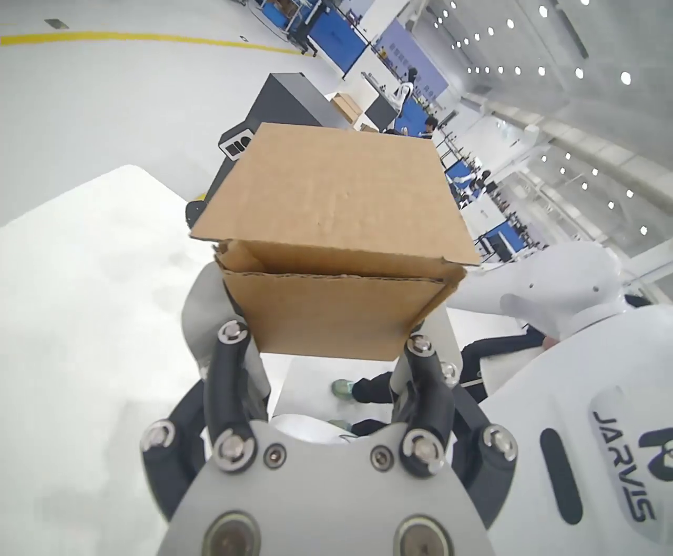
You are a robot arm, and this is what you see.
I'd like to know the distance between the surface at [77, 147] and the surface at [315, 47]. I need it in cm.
706.2 centimetres.

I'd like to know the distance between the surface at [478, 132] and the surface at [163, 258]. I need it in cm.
826.9 centimetres.

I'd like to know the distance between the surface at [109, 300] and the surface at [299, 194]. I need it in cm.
53.3 centimetres.

